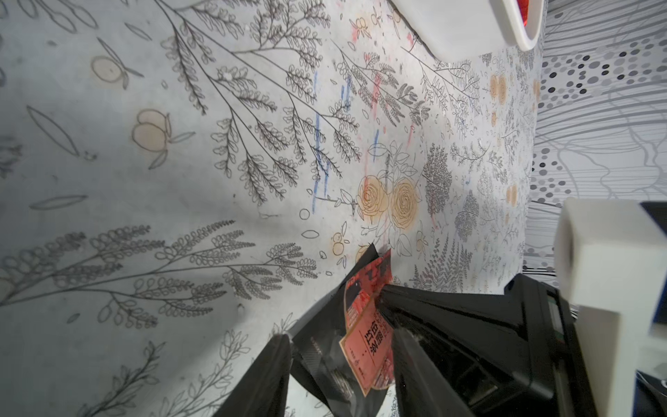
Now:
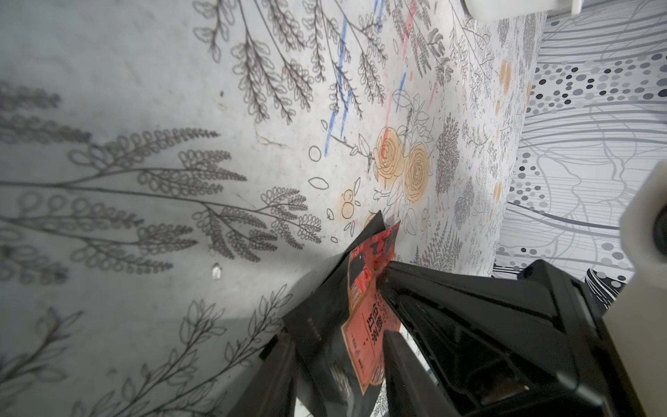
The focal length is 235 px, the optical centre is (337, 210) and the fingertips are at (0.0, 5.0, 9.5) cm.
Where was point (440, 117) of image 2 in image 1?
[422, 150]
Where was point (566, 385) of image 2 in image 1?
[521, 382]
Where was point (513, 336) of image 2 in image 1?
[481, 344]
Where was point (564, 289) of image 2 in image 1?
[537, 300]
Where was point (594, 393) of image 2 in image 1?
[545, 388]
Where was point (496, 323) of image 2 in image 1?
[468, 334]
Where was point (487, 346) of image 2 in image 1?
[462, 353]
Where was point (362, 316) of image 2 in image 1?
[359, 332]
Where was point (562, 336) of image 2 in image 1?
[523, 342]
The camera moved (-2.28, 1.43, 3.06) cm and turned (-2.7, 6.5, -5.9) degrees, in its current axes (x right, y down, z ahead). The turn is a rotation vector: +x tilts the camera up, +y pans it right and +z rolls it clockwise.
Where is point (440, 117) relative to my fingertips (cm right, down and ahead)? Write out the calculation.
In image 1: (422, 150)
Lens distortion: small
Corrected for the turn = (422, 150) rotated by (2.7, -6.5, 5.9) degrees = (400, 148)
Parallax in x = 400 - 440 = -40 px
Pixels from centre = 400 - 337 = 63 px
Depth = (focal length * move right - pixels from centre * move ahead) / parallax = (235 * (-2.28) - 63 * 3.06) / (-40) = (-535.8 - 192.78) / (-40) = -728.58 / (-40) = 18.2 cm
Right of the camera: about 8.0 cm
Down from the camera: about -6.7 cm
From the fingertips = (right, down, depth) - fingertips = (8.0, -6.7, 18.2) - (0.0, 5.0, 9.5) = (8.0, -11.7, 8.7) cm
Between the fingers? no
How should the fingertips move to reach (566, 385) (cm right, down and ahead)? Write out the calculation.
In image 1: (521, 382)
Lens distortion: small
Corrected for the turn = (521, 382) rotated by (2.7, -6.5, 5.9) degrees = (461, 369)
Parallax in x = 461 - 566 = -105 px
Pixels from centre = 461 - 337 = 124 px
Depth = (focal length * move right - pixels from centre * move ahead) / parallax = (235 * (-2.28) - 124 * 3.06) / (-105) = (-535.8 - 379.44) / (-105) = -915.24 / (-105) = 8.7 cm
Right of the camera: about 8.5 cm
Down from the camera: about 6.1 cm
From the fingertips = (right, down, depth) - fingertips = (8.5, 6.1, 8.7) - (0.0, 5.0, 9.5) = (8.5, 1.1, -0.8) cm
Between the fingers? no
